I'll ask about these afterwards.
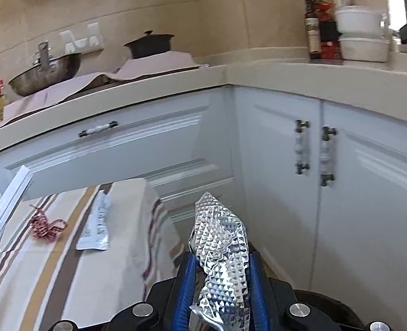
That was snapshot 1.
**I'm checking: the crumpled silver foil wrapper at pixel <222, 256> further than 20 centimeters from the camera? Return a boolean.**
False

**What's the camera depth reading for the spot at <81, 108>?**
It's roughly 67.0 centimeters from the lens.

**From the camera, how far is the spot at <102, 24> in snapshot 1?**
About 107.9 centimeters from the camera.

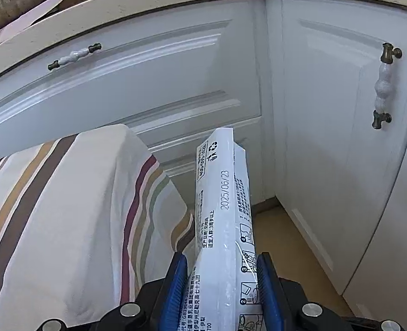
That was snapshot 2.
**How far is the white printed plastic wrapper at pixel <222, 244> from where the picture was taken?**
About 10.2 centimeters.

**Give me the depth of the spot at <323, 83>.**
Estimated at 42.3 centimeters.

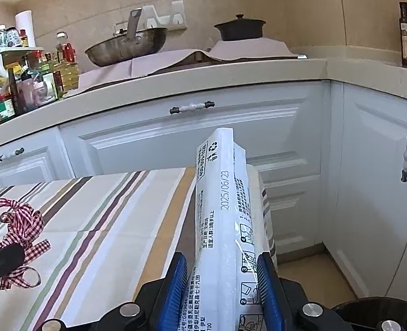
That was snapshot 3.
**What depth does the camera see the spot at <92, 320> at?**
I'd say 20.7 centimeters.

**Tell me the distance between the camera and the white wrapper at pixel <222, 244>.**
Close to 10.2 centimeters.

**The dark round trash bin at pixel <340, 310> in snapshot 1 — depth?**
Looks like 33.5 centimeters.

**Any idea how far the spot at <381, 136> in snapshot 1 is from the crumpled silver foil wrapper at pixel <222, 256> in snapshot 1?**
About 34.6 centimeters apart.

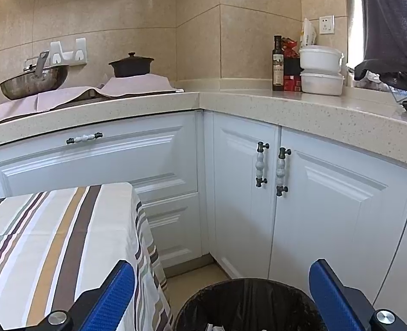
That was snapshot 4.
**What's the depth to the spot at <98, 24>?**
114.9 centimeters from the camera.

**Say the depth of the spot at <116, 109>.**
It's about 78.8 centimeters away.

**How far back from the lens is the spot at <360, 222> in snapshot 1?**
Depth: 41.4 centimeters.

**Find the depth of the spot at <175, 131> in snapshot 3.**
That's 72.8 centimeters.

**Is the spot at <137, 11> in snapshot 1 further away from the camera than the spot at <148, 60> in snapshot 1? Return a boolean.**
True

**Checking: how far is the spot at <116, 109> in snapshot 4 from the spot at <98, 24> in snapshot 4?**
I'd say 71.9 centimeters.

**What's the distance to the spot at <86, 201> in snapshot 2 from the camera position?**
Somewhere near 19.9 centimeters.

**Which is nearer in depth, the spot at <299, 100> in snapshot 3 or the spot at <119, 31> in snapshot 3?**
Going with the spot at <299, 100> in snapshot 3.

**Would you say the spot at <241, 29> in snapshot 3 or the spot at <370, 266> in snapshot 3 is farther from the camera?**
The spot at <241, 29> in snapshot 3 is the farther one.

